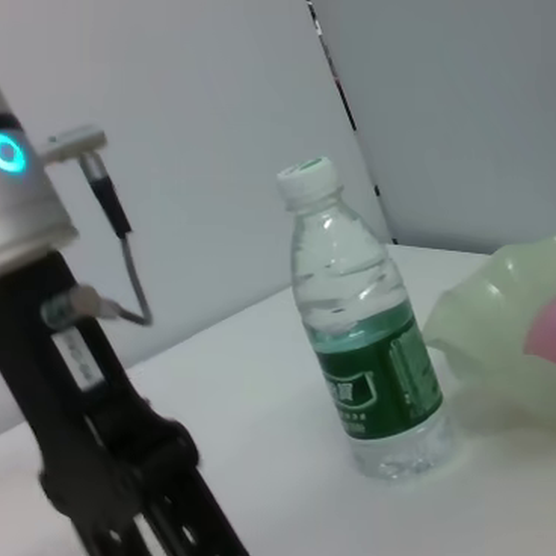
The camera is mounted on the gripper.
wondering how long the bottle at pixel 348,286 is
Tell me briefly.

About 17.7 centimetres, I think.

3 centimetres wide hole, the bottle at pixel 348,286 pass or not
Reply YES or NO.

NO

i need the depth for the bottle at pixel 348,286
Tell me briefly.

Approximately 47.7 centimetres.

